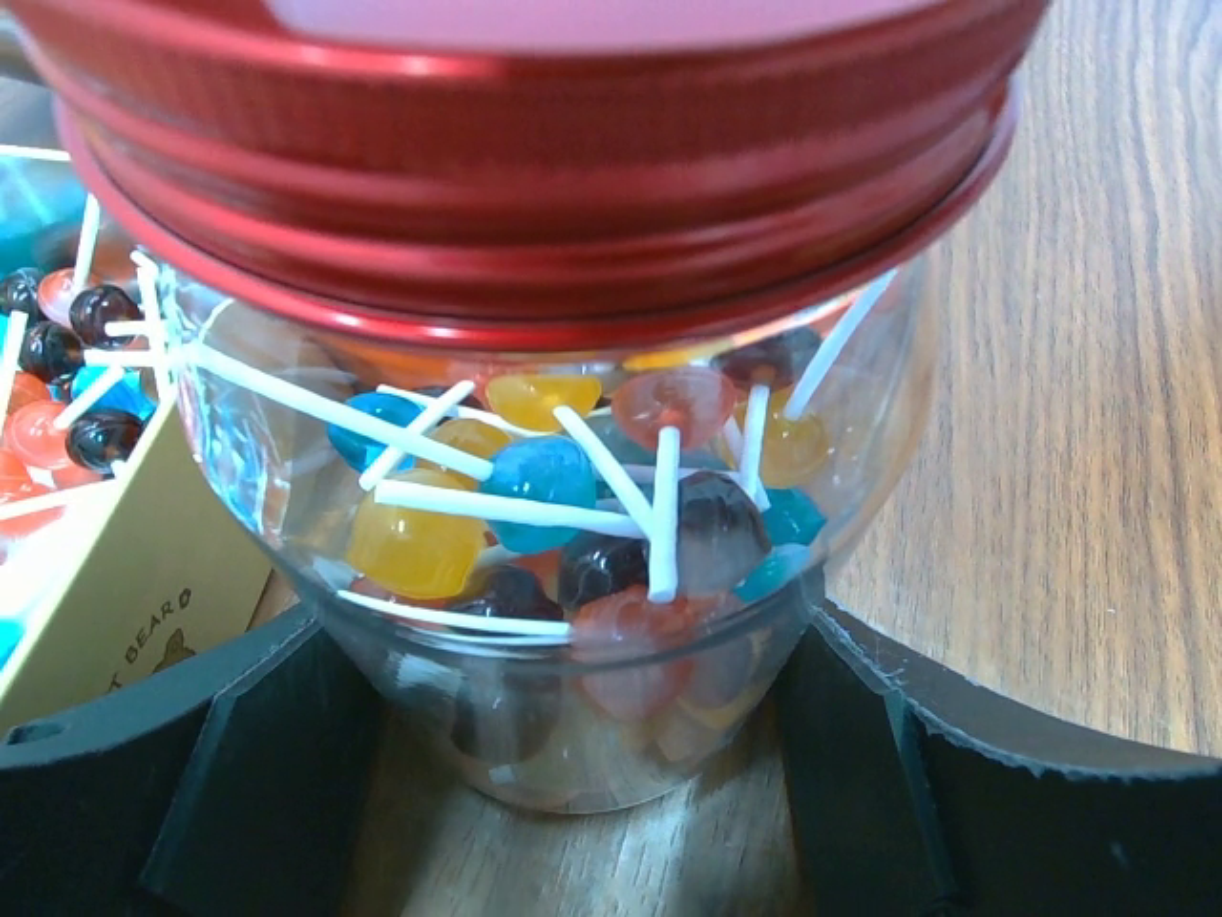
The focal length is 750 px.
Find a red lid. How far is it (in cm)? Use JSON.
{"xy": [451, 170], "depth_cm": 4.3}
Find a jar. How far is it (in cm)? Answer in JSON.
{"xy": [554, 381], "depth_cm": 6.0}
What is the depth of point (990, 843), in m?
0.06
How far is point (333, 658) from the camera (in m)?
0.11
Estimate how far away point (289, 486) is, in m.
0.07
